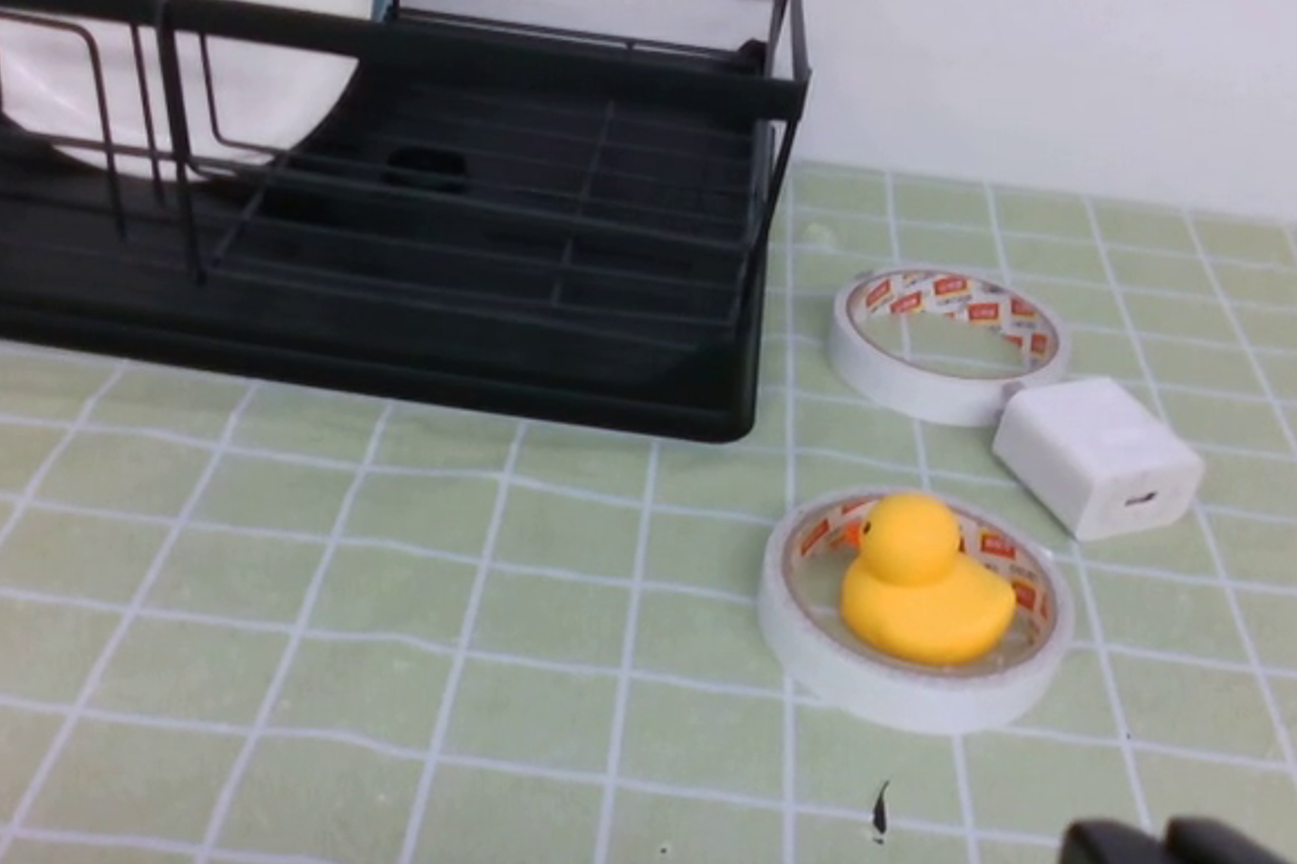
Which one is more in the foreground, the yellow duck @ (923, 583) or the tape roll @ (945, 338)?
the yellow duck
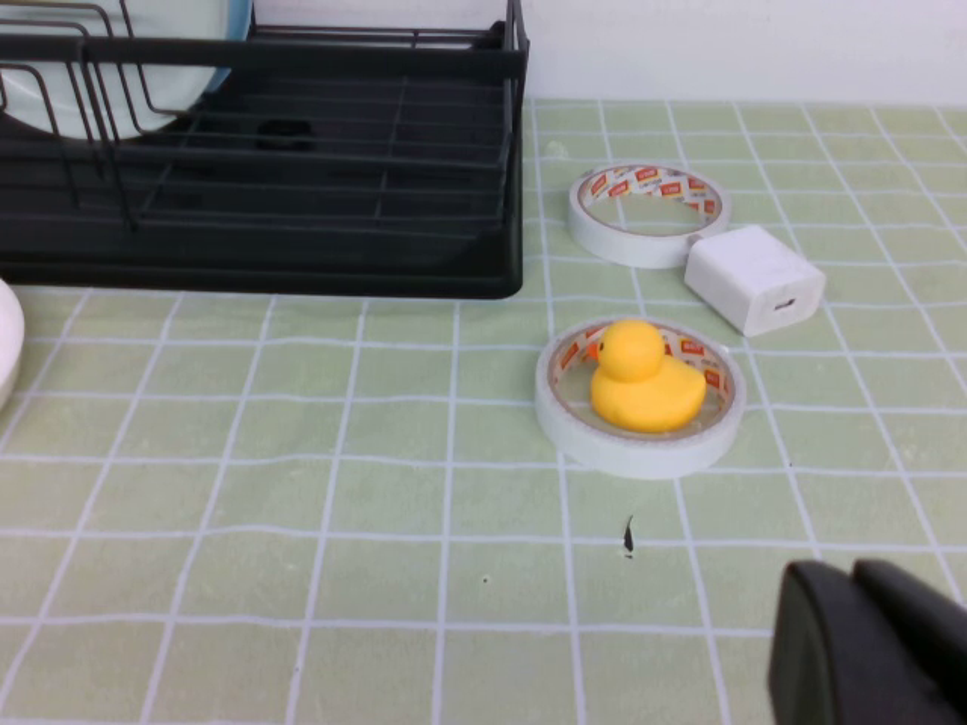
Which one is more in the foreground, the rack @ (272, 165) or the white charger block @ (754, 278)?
the white charger block
